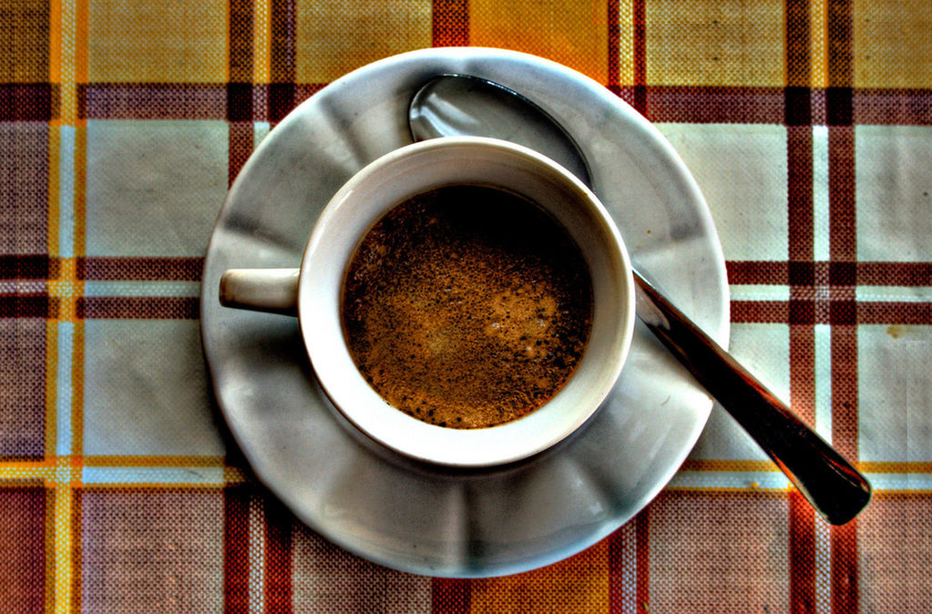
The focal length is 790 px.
### dist the white ceramic cup at (x=391, y=193) to the saucer at (x=406, y=487)? Use inches.
about 2.7 inches

### Next, the distance between pixel (x=872, y=71) and the metal spoon at (x=654, y=310). Use inches.
about 3.6 inches

### Quick sanity check: pixel (x=11, y=199) more than 6.1 inches out from the camera? Yes or no?
yes

### camera to the white ceramic cup at (x=391, y=193) distance pls
Use inches.
about 7.1 inches

